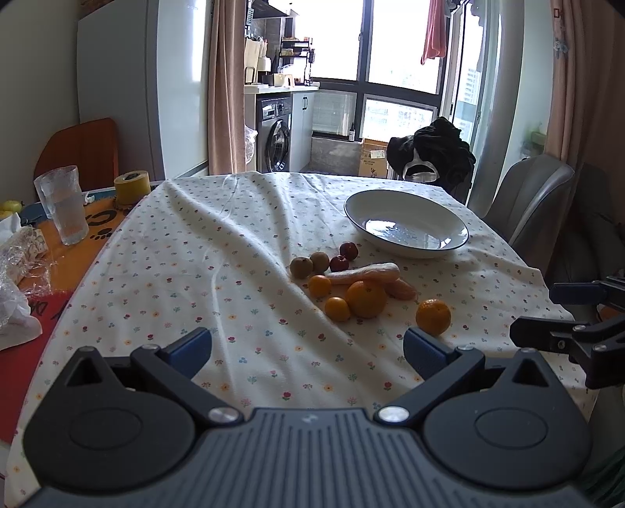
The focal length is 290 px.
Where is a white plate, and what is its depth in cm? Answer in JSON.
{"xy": [406, 224], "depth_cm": 48.4}
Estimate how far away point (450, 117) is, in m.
2.074
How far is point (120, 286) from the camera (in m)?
0.307
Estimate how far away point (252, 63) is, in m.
1.521
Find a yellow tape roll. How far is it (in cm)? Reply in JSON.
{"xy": [131, 186], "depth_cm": 50.0}
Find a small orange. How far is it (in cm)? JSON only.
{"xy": [337, 309], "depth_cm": 29.4}
